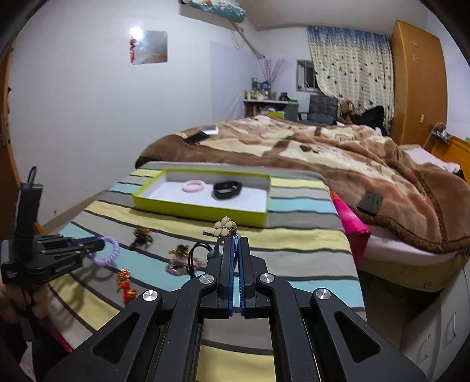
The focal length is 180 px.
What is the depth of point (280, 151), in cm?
87.8
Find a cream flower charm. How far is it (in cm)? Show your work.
Pixel: (226, 227)
Edges: (214, 228), (236, 225)
Apparent size = sqrt((236 - 214)**2 + (228 - 225)**2) = 22 px
Actual size ~ 1.7 cm
Distance from the camera = focal length * actual size / apparent size = 180 * 1.7 / 22 = 13.9 cm
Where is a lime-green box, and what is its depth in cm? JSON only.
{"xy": [180, 203], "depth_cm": 31.8}
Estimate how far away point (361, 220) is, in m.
0.442
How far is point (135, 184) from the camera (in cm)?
46.7
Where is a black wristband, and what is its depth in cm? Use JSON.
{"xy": [224, 190], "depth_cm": 41.5}
